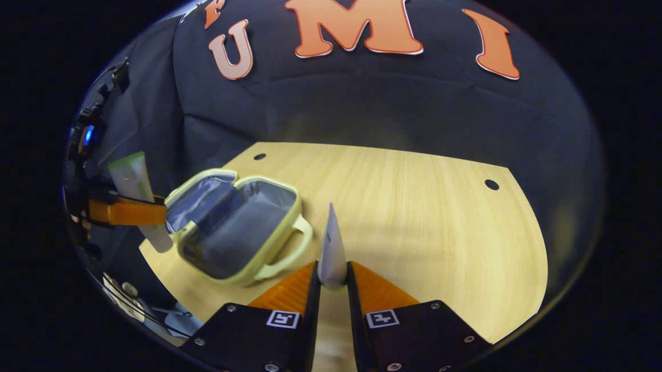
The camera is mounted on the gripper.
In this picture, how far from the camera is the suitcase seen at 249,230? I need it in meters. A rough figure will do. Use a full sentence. Relative to the camera, the suitcase seen at 249,230 sits at a depth of 0.38 m.
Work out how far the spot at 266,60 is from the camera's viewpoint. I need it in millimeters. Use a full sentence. From where the picture was taken, the spot at 266,60 is about 463 mm away.
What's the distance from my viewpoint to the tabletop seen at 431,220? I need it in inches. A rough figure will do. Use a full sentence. The distance between the lens and the tabletop seen at 431,220 is 14 in.
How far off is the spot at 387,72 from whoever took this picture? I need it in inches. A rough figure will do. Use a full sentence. In camera coordinates, the spot at 387,72 has a depth of 16 in.
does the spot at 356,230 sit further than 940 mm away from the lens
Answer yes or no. no
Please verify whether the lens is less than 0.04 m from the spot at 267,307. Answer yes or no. no
